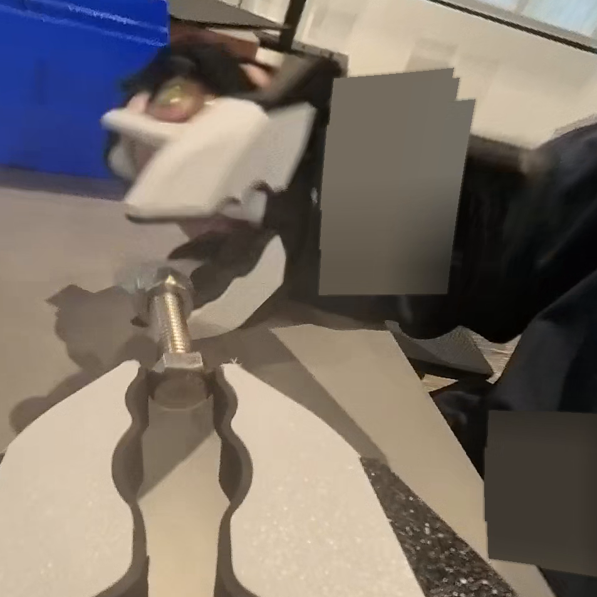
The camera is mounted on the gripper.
Query: What's the camera depth reading for the point at [519, 324] (cm)?
Result: It's 42.7 cm away.
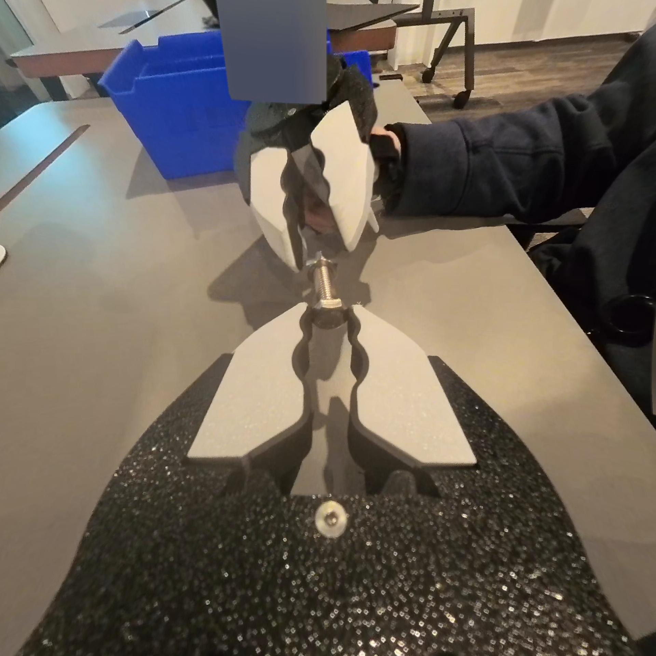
Query: What's the camera depth reading for the point at [172, 233] (cm)?
Result: It's 30.0 cm away.
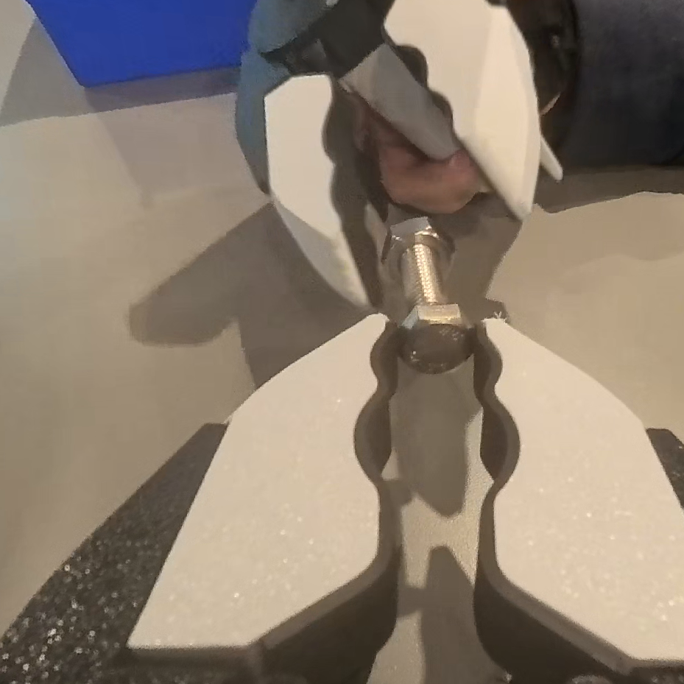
Query: What's the camera depth reading for the point at [416, 248] (cm)?
Result: It's 14.1 cm away.
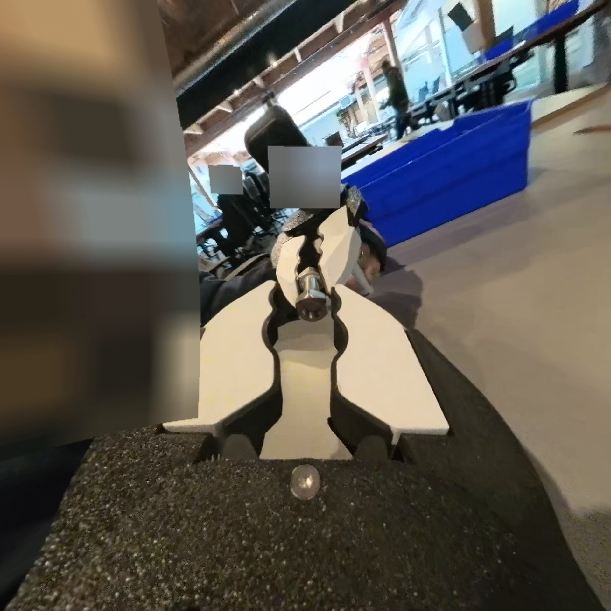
Query: What's the camera depth reading for the point at [307, 227] (cm)?
Result: It's 23.6 cm away.
